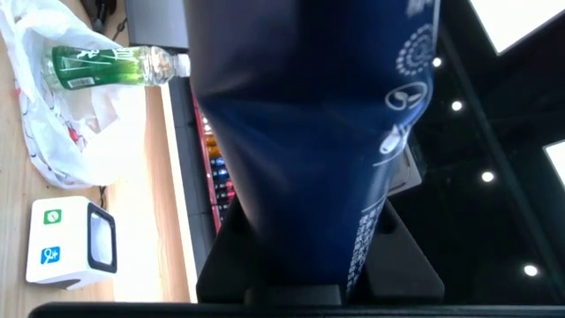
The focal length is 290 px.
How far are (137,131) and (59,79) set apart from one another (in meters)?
0.176

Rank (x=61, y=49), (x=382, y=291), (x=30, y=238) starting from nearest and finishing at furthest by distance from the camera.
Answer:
(x=382, y=291) < (x=30, y=238) < (x=61, y=49)

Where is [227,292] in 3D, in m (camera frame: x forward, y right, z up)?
(0.068, -0.013, -0.031)

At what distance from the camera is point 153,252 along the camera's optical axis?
2.363 feet

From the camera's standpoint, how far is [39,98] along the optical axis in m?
0.361

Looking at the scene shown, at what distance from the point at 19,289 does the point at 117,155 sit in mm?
317

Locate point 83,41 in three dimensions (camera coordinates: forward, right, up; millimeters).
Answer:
(490, -334, 199)

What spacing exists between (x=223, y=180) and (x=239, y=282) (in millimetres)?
645

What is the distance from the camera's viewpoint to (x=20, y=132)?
0.363 m

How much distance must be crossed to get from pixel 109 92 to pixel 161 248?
1.273 ft

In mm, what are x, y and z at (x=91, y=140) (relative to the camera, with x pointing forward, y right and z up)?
(578, -378, 36)

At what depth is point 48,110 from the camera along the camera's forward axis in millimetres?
379

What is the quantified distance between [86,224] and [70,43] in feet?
1.025

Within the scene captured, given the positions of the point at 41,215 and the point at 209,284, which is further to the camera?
the point at 41,215

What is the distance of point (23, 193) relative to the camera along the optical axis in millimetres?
348

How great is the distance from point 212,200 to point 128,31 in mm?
495

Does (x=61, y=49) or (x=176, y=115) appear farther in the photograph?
(x=176, y=115)

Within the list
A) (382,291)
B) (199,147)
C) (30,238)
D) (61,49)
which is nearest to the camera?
(382,291)

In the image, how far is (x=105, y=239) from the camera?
41.7cm

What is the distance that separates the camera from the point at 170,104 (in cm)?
77.6

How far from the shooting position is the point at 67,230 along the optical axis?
356 mm

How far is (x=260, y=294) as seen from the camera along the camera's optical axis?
6.5cm

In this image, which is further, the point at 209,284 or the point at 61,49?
the point at 61,49
